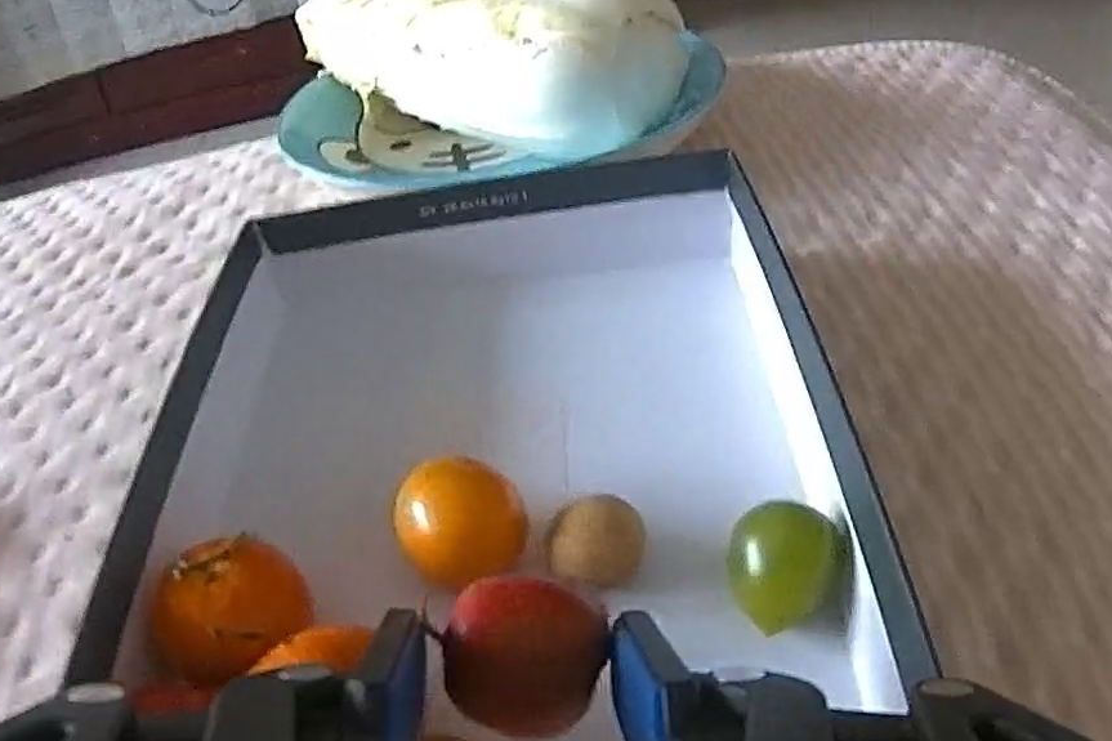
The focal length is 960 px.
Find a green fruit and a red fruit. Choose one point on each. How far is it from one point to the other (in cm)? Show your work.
Green fruit: pixel (782, 567), depth ≈ 20.3 cm
Red fruit: pixel (522, 652), depth ≈ 12.3 cm
Offset across the image ≈ 5.8 cm
Depth offset = 20.3 − 12.3 = 8.0 cm
Straight-line distance = √(offset across the image² + depth offset²) = √(5.8² + 8.0²) = 9.9 cm
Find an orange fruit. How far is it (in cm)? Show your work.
Position in the image: (461, 517)
Edges: (396, 544), (520, 495)
Size in the image = √((520 − 396)² + (544 − 495)²) = 133 px
Real size ≈ 3.2 cm
Depth = focal length × real size / size in the image = 960 × 3.2 / 133 = 23.1 cm
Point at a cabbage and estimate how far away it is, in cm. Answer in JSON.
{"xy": [498, 45], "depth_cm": 36.6}
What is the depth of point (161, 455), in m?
0.24
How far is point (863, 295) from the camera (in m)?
0.31
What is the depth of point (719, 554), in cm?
23.4
